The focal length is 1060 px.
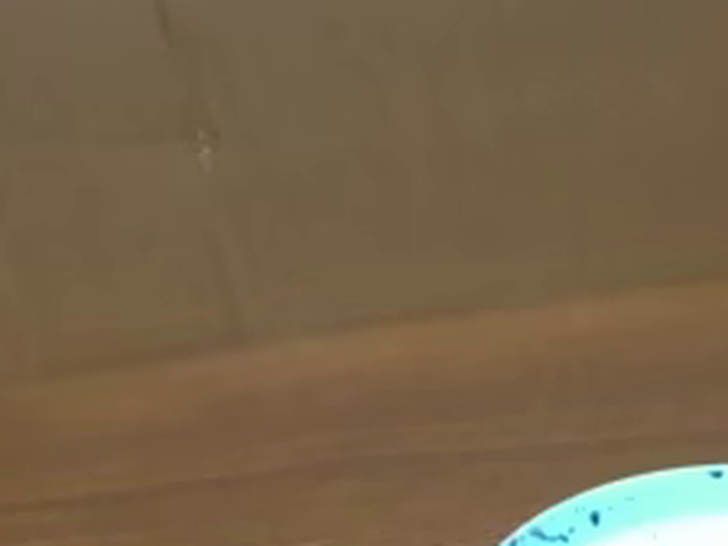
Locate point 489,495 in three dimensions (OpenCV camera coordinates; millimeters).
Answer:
(53, 95, 443)

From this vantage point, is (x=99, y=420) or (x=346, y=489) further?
(x=99, y=420)

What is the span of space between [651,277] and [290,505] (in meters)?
0.259

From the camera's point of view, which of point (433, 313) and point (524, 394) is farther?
point (433, 313)

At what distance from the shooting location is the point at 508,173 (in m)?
0.593

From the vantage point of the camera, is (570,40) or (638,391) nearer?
(638,391)

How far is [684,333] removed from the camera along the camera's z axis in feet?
1.794

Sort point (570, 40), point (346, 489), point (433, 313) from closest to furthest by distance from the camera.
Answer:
1. point (346, 489)
2. point (570, 40)
3. point (433, 313)

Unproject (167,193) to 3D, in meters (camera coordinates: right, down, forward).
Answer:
(-0.115, -0.045, 0.619)

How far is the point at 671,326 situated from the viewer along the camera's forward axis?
55.7 cm

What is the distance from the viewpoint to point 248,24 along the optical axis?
1.901 ft

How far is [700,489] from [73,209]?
1.320 ft

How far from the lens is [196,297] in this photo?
64.0cm

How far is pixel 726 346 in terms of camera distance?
526 millimetres

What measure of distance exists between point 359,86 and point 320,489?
0.228 metres

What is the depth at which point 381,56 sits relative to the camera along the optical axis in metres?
0.578

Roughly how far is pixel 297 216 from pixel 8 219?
0.178m

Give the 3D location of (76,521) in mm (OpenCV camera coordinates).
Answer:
(-137, 118, 487)

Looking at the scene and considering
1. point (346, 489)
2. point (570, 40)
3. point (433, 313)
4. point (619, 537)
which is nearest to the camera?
point (619, 537)

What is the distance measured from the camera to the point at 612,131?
57.8 centimetres

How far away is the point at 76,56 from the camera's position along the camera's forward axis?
0.595 m

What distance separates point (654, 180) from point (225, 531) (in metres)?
0.301

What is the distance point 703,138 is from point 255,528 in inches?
12.40
